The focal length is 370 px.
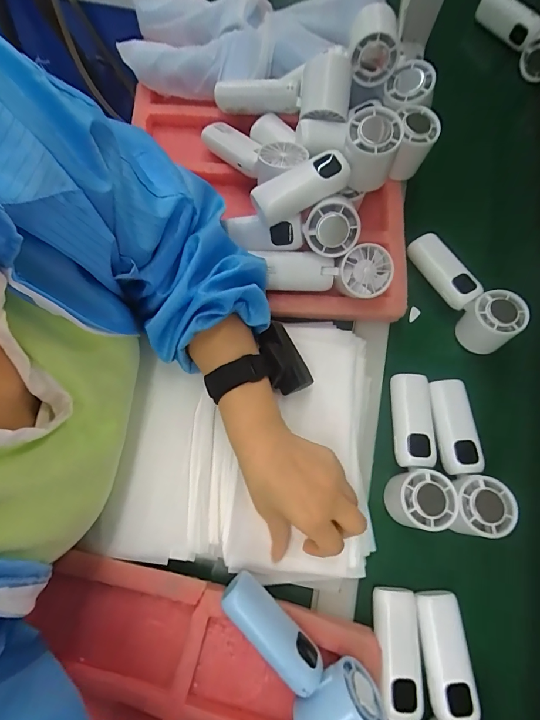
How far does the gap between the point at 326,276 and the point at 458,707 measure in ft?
1.346

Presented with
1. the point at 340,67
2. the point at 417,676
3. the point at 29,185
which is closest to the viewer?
the point at 29,185

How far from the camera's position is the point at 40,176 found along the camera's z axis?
191 mm

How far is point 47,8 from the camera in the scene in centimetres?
58.7

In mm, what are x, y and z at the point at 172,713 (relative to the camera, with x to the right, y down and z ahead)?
(-83, 301, 314)

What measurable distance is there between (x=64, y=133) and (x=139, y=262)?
97 mm

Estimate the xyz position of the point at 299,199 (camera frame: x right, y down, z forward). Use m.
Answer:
(0.030, -0.160, 0.370)

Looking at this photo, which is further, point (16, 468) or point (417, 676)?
point (417, 676)

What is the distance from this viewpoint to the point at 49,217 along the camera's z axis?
19.9 centimetres

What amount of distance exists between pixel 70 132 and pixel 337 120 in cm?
30.0

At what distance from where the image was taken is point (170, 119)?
0.466m

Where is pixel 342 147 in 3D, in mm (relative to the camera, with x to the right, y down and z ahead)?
(71, -209, 363)

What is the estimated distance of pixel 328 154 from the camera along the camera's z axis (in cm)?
35.7

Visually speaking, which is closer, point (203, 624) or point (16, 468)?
point (16, 468)

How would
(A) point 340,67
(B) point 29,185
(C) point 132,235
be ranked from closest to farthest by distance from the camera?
1. (B) point 29,185
2. (C) point 132,235
3. (A) point 340,67

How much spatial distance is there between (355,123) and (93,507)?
0.405 meters

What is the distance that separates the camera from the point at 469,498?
0.350 metres

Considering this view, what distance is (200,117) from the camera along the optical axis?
17.83 inches

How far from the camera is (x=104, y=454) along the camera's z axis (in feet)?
0.959

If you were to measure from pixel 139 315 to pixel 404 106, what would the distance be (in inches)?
14.96

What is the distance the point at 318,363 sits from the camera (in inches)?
15.99

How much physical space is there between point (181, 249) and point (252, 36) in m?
0.297

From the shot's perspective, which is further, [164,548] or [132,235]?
[164,548]
